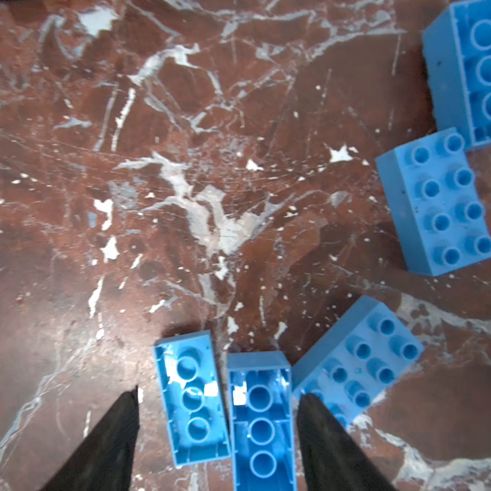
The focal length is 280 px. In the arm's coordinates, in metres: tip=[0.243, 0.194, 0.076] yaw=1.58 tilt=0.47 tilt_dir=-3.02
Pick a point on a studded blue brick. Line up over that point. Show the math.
Studded blue brick: at (476, 57)
Going straight down, the gripper lands at: (217, 339)
Error right in the image ~ 0.127 m
Error up in the image ~ 0.137 m
Image right, in the arm's axes = (cos(yaw), sin(yaw)) = (cos(1.58), sin(1.58)) = (-0.009, 1.000)
Image up, in the arm's axes = (-sin(yaw), cos(yaw)) = (-1.000, -0.009)
Move = error right * image right + error up * image up = 0.127 * (-0.009, 1.000) + 0.137 * (-1.000, -0.009) = (-0.138, 0.126) m
Target = tip + move = (0.243, 0.194) + (-0.138, 0.126) = (0.105, 0.320) m
Length of the move = sqrt((-0.138)**2 + 0.126**2) = 0.187 m
Lined up before moving (within 0.02 m)? 0.187 >= 0.02, so no
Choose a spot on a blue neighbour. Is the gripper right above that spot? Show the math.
Blue neighbour: at (427, 178)
Going straight down, the gripper lands at: (217, 339)
Error right in the image ~ 0.106 m
Error up in the image ~ 0.082 m
Image right, in the arm's axes = (cos(yaw), sin(yaw)) = (cos(1.58), sin(1.58)) = (-0.009, 1.000)
Image up, in the arm's axes = (-sin(yaw), cos(yaw)) = (-1.000, -0.009)
Move = error right * image right + error up * image up = 0.106 * (-0.009, 1.000) + 0.082 * (-1.000, -0.009) = (-0.083, 0.105) m
Target = tip + move = (0.243, 0.194) + (-0.083, 0.105) = (0.160, 0.299) m
Length of the move = sqrt((-0.083)**2 + 0.105**2) = 0.134 m
Lined up (within 0.02 m)? 0.134 >= 0.02, so no
